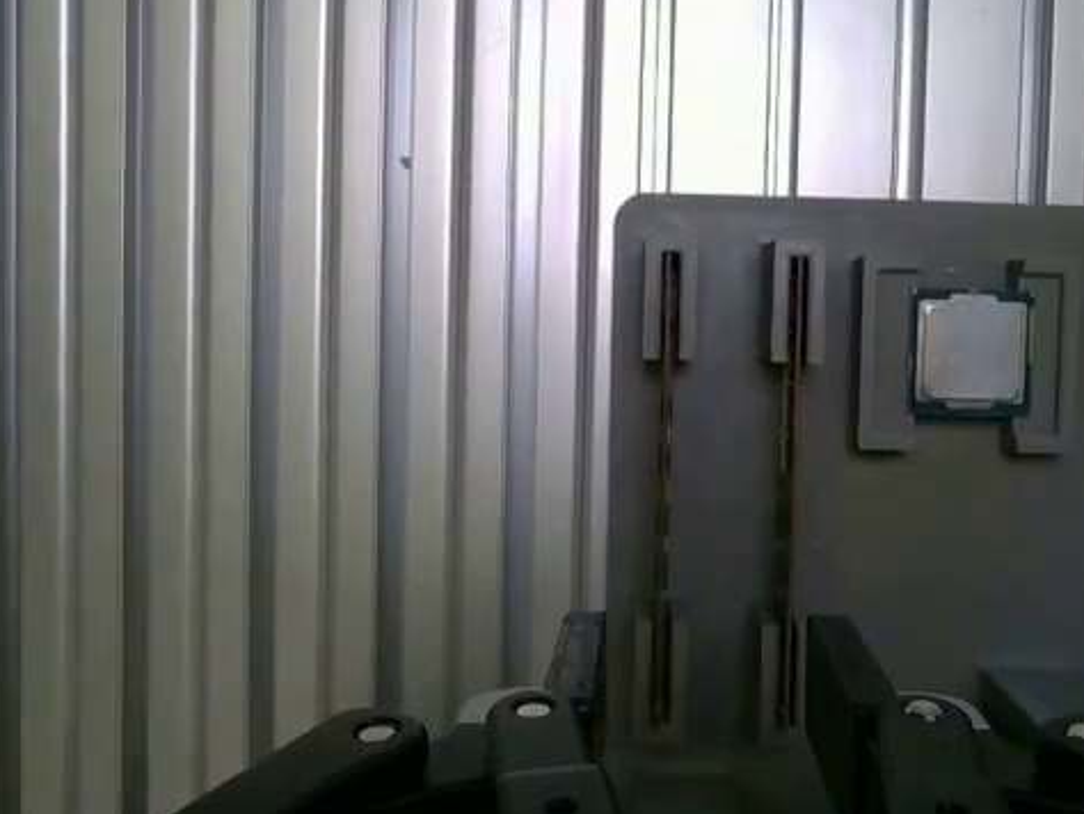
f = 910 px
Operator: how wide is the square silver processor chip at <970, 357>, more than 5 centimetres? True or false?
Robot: False
